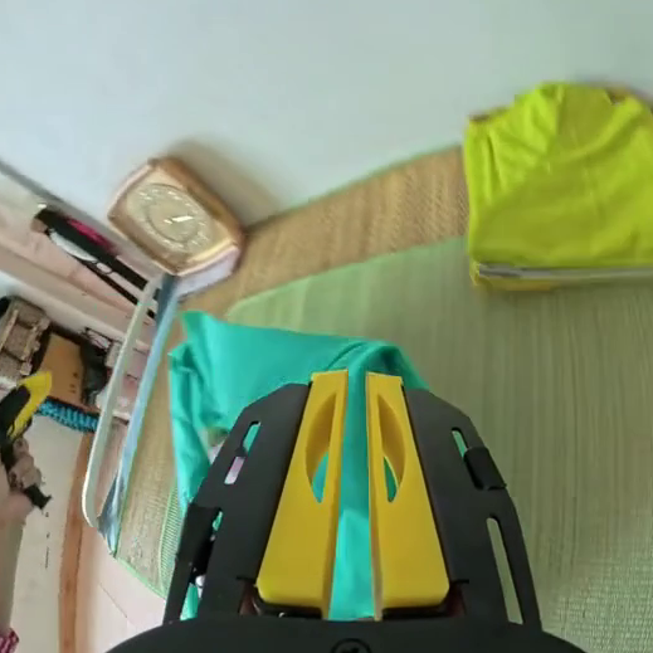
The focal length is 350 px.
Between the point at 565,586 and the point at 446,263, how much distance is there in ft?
1.52

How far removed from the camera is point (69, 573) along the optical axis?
2048 mm

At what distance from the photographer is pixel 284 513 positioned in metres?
0.07

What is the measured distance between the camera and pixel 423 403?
10.0 cm

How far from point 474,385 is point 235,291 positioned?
2.141ft

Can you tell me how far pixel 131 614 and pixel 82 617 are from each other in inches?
44.92

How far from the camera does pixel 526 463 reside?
326 millimetres

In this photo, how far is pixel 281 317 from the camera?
717 mm

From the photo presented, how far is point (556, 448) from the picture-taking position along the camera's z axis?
1.029 ft

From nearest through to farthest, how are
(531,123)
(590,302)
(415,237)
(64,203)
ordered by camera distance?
(590,302) → (531,123) → (415,237) → (64,203)

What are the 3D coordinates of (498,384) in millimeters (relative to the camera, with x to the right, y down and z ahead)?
(211, 66, 394)

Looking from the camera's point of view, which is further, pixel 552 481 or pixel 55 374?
pixel 55 374

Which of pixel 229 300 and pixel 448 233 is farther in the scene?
pixel 229 300

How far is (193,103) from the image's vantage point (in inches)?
25.86

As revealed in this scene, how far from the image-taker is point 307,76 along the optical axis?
57.8cm

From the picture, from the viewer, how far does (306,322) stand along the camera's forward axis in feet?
2.17

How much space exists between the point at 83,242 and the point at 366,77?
105.5 centimetres

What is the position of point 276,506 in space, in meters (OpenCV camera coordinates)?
(-0.012, 0.039, 0.069)

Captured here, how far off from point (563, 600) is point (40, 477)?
10.999 ft

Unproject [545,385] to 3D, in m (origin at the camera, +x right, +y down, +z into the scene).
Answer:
(0.254, 0.061, 0.355)

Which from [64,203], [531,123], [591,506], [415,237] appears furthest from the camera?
[64,203]

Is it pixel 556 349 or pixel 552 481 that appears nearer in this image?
pixel 552 481

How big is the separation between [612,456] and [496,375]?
0.17 meters
